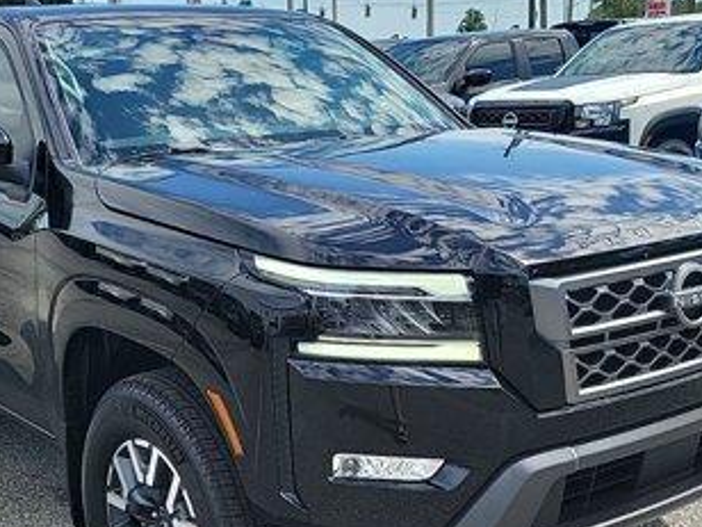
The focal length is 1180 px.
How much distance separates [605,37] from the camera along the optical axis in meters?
12.0

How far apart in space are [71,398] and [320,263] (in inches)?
46.6

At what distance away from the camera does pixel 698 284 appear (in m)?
2.98

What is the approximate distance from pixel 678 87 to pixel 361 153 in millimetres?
7409

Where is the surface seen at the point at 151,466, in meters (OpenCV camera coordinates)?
(-0.52, 0.53, 3.07)

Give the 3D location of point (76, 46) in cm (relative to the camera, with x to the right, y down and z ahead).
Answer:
(-91, -72, 391)

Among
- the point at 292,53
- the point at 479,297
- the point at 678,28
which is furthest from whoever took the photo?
the point at 678,28

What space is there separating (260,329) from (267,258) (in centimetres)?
18

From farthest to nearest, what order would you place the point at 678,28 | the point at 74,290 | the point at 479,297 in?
1. the point at 678,28
2. the point at 74,290
3. the point at 479,297

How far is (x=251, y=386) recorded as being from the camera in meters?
2.69

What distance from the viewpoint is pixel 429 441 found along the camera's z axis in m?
2.60

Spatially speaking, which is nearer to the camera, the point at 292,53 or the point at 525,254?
the point at 525,254

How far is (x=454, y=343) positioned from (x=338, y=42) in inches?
92.4

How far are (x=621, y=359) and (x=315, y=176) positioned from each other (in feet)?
3.20

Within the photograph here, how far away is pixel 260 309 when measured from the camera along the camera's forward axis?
8.81 ft

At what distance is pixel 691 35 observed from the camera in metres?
11.1

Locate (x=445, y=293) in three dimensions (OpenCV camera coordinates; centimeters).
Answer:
(21, 7, 266)

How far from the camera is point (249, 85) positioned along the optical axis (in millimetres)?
4049

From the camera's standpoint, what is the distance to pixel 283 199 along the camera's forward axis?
3.00 metres

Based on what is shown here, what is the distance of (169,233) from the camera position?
3024 mm

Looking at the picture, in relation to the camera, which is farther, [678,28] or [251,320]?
[678,28]

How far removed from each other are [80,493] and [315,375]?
3.95 feet

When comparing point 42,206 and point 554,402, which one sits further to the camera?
point 42,206
